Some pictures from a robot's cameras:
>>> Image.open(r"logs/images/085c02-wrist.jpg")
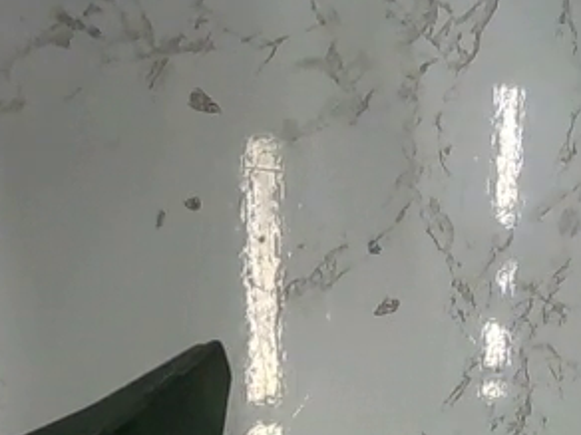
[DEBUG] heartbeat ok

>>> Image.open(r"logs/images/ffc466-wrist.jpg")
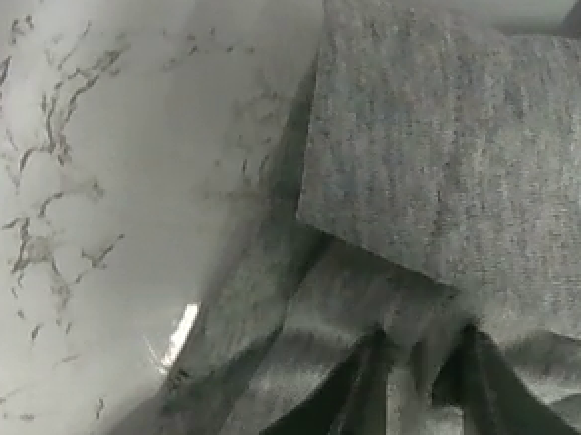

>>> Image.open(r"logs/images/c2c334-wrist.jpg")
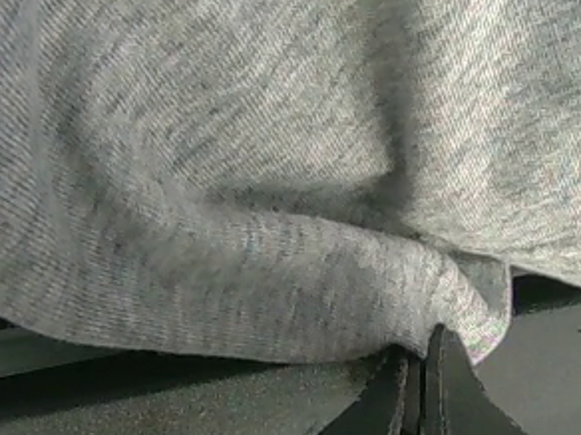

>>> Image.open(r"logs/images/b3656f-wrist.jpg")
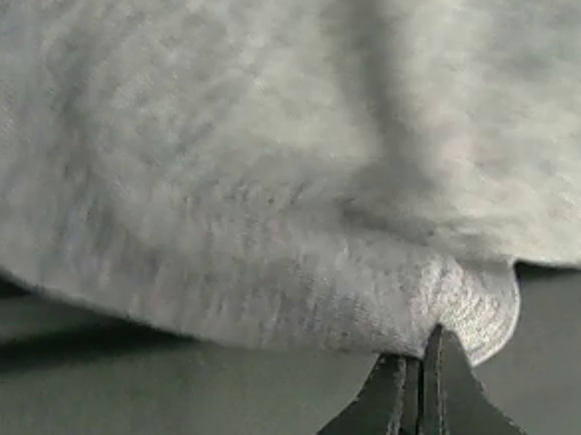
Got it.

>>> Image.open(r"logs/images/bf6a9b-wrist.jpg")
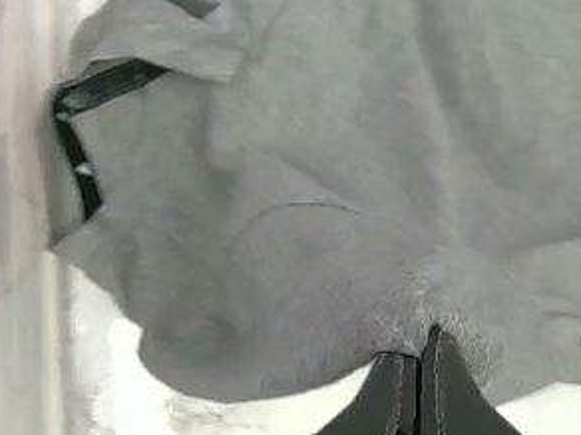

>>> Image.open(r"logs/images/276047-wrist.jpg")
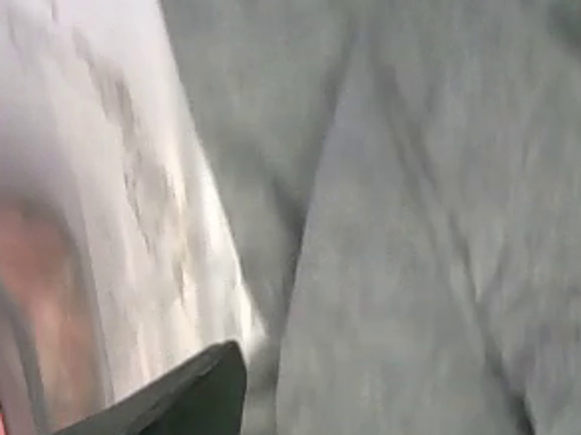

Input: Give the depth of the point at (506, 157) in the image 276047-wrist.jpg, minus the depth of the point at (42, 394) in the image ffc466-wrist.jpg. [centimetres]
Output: 8.6 cm.
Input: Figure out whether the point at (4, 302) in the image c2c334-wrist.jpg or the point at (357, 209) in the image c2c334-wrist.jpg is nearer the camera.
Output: The point at (4, 302) in the image c2c334-wrist.jpg.
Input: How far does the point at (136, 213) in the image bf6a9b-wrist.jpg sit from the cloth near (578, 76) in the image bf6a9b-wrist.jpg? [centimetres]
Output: Roughly 27.0 cm.
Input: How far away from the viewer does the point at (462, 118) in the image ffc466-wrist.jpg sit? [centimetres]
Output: Roughly 12.1 cm.
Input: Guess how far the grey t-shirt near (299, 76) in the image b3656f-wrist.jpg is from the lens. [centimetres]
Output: Roughly 12.0 cm.
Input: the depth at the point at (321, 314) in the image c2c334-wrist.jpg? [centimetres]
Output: Roughly 12.9 cm.
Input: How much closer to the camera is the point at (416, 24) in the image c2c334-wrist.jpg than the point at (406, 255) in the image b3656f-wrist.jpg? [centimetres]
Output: 2.7 cm.
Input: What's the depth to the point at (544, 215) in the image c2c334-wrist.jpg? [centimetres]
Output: Roughly 13.0 cm.
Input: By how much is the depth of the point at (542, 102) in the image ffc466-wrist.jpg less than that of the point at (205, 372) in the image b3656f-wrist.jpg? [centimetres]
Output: 2.3 cm.
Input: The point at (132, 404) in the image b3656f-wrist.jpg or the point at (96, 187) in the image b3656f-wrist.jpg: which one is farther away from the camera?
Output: The point at (132, 404) in the image b3656f-wrist.jpg.
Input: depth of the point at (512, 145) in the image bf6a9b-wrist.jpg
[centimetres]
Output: Roughly 45.1 cm.
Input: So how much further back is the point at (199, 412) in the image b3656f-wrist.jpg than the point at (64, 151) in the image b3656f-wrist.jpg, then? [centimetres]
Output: Roughly 3.2 cm.
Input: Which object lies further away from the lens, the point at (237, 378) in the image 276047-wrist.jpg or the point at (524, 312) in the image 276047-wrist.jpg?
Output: The point at (524, 312) in the image 276047-wrist.jpg.
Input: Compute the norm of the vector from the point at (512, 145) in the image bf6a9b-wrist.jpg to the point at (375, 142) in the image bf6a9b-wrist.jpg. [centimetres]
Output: Roughly 8.2 cm.
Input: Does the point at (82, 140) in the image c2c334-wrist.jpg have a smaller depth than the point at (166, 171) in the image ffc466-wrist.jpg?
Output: Yes.
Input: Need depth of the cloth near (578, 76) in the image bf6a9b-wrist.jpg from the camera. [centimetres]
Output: Roughly 45.8 cm.
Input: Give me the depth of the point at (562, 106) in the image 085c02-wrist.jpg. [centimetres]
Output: Roughly 31.6 cm.
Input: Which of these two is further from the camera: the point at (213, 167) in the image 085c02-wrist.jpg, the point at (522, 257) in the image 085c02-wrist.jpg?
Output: The point at (522, 257) in the image 085c02-wrist.jpg.
